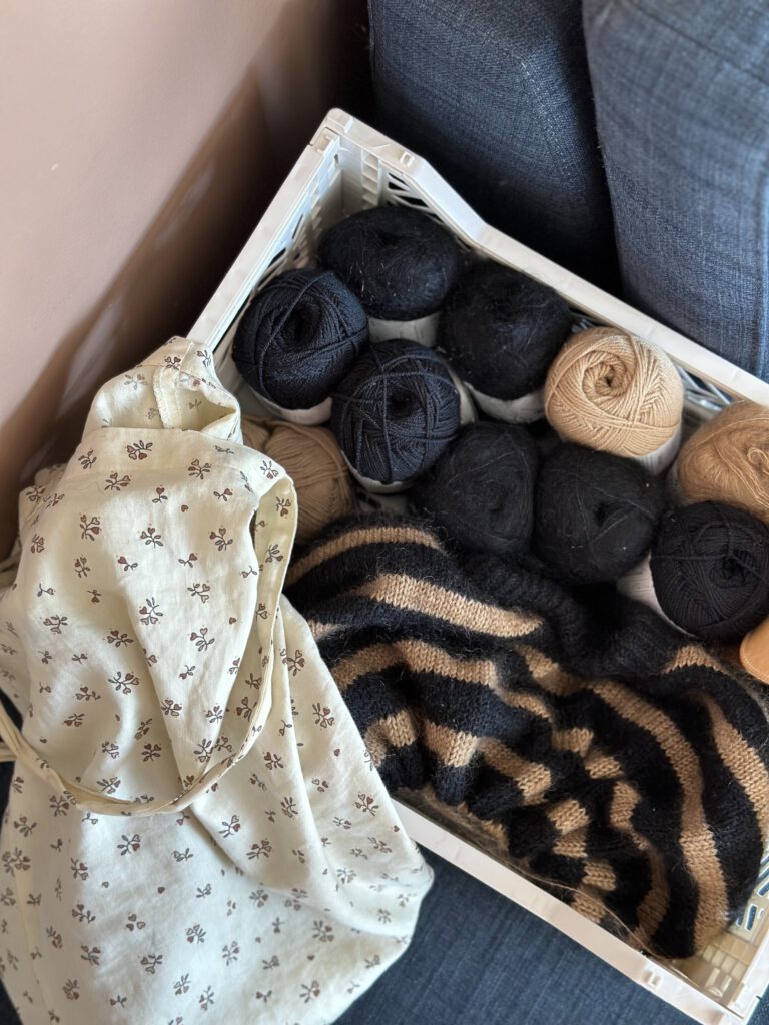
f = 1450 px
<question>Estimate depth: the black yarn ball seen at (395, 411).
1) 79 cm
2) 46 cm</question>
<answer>1</answer>
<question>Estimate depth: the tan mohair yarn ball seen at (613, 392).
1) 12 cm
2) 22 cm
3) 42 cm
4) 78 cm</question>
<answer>4</answer>
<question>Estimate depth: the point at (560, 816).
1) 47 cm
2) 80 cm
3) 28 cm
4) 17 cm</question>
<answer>2</answer>
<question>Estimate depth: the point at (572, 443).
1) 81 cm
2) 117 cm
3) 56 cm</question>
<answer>1</answer>
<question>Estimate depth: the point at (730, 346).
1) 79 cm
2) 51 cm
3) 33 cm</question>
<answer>1</answer>
